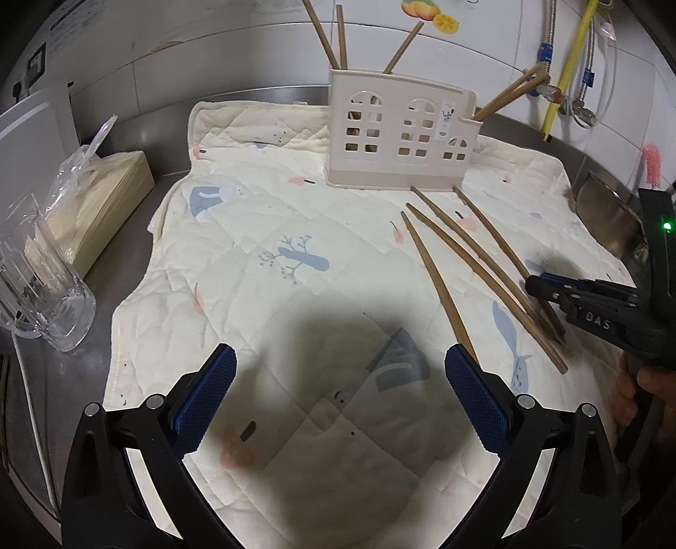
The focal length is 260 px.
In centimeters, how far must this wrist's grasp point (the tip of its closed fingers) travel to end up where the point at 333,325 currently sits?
4.5

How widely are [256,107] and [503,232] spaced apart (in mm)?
362

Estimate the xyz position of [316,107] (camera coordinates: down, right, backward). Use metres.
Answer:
(-0.229, -0.033, -0.308)

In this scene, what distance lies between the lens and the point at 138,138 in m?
0.29

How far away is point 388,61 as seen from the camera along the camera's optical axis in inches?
11.67

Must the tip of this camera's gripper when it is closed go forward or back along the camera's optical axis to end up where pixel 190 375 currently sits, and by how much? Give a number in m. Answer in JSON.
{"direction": "back", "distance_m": 0.052}

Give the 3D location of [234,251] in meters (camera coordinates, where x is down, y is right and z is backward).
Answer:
(-0.019, -0.094, -0.218)

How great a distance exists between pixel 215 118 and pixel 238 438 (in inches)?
14.81

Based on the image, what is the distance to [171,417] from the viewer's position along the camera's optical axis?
5.6 centimetres

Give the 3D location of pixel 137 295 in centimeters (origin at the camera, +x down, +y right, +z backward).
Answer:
(1.9, -16.6, -16.5)

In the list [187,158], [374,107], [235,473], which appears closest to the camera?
[235,473]

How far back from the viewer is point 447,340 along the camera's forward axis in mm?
170

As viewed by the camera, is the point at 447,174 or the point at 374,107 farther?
the point at 447,174

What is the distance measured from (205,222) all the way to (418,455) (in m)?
0.27

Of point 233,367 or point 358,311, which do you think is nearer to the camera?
point 233,367

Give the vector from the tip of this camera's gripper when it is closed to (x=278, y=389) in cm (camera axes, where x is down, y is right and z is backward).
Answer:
(3.5, -3.7, -1.0)

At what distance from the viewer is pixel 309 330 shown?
0.17 m

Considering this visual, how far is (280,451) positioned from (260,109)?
377 millimetres

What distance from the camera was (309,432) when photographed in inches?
4.89

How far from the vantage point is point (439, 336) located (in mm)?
173

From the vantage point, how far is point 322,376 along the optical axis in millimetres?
150

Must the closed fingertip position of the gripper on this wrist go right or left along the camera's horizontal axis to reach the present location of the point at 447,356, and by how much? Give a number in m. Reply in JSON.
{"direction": "right", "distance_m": 0.049}

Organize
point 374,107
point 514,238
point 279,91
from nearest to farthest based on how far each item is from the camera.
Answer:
1. point 374,107
2. point 514,238
3. point 279,91

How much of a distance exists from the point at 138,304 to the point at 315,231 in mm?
172

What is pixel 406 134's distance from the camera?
0.26 meters

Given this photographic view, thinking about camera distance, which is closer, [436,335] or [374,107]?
[436,335]
